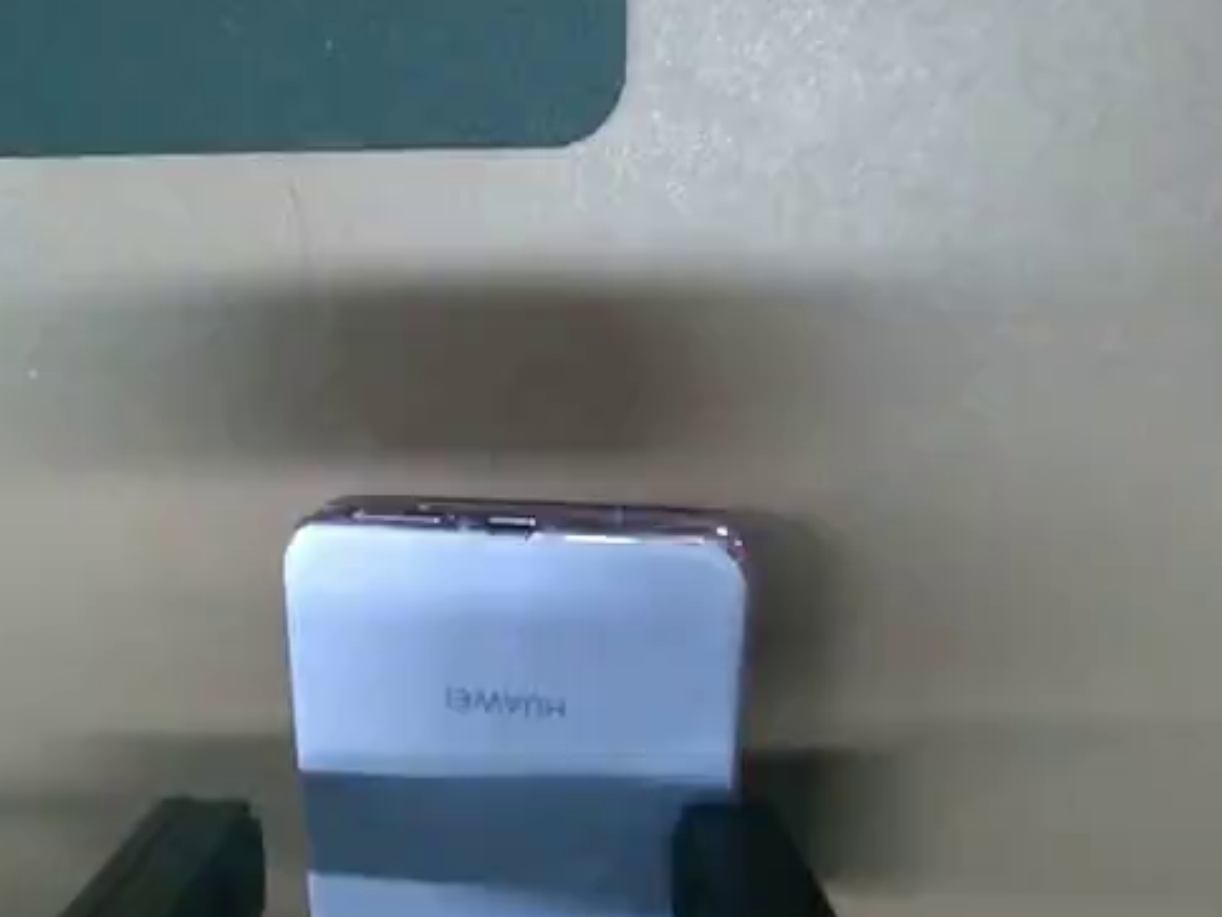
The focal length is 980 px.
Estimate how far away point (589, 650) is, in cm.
14.4
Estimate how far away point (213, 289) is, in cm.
15.8
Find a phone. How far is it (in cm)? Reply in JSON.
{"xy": [516, 670], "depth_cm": 14.6}
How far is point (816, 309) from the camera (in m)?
0.149
